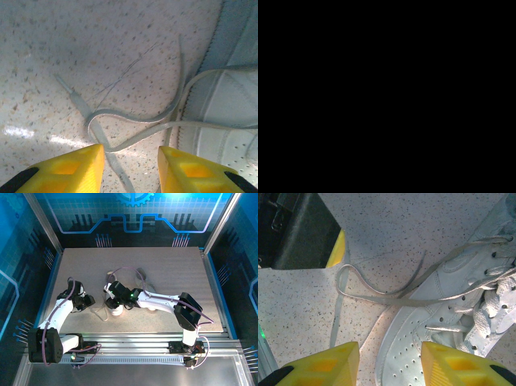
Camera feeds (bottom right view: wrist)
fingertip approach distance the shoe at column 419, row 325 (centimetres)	5
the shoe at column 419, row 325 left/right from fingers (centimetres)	right by 3
